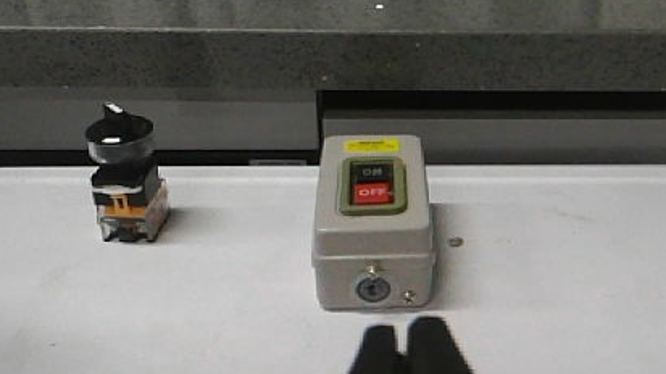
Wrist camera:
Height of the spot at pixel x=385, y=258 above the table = 3 cm
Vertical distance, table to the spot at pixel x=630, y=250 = 0 cm
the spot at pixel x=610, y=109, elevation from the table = 4 cm
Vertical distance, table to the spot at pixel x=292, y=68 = 7 cm
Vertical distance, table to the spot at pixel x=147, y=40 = 9 cm
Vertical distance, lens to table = 25 cm
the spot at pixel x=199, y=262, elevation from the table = 0 cm
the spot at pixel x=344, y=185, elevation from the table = 5 cm
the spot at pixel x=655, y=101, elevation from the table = 4 cm
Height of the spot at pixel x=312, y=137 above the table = 2 cm
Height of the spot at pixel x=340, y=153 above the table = 5 cm
